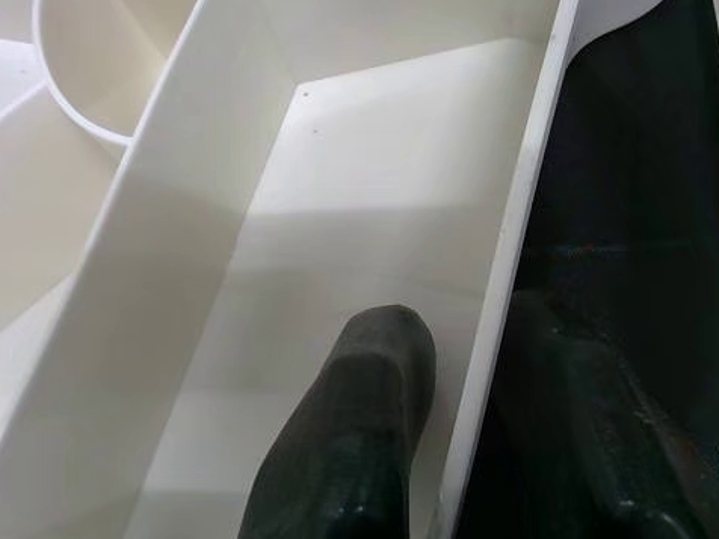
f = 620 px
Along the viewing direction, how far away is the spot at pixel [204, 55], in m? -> 0.130
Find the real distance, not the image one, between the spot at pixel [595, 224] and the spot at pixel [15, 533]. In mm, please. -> 114
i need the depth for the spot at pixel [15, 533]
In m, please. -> 0.098
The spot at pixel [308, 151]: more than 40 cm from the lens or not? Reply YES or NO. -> NO.
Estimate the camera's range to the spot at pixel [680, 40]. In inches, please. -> 5.3
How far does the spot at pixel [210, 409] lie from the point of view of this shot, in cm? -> 12.7
